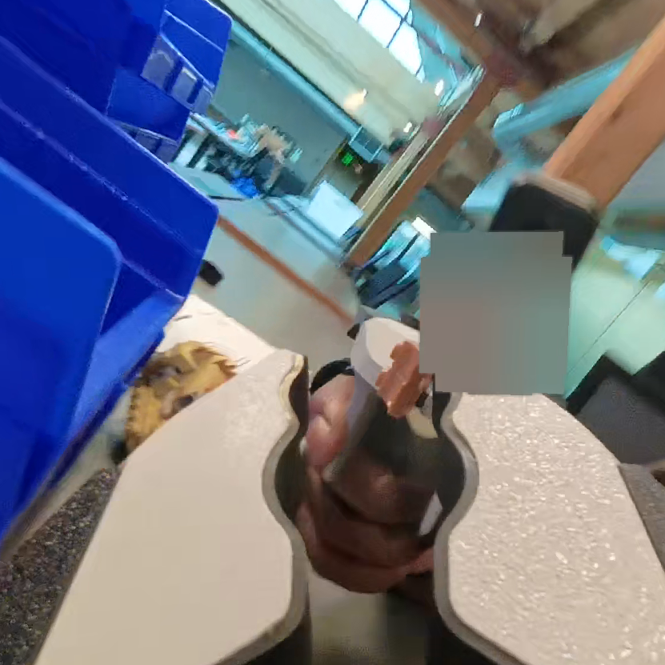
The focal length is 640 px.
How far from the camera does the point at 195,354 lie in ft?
1.179

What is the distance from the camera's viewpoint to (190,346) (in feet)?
1.177

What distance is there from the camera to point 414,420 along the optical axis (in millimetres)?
227

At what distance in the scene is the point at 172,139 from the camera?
542 millimetres

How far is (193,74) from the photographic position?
1.488ft

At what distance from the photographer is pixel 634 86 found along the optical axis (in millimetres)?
1710

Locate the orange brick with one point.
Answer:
(405, 379)

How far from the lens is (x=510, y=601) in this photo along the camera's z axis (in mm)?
69
